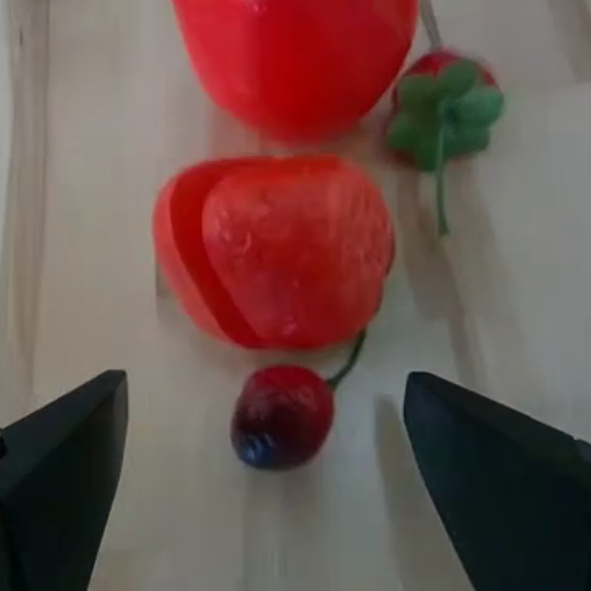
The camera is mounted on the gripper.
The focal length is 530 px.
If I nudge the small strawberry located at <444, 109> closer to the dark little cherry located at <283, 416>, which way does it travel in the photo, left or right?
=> left
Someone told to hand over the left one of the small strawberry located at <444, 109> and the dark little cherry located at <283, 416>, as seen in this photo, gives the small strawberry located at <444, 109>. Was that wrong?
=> yes
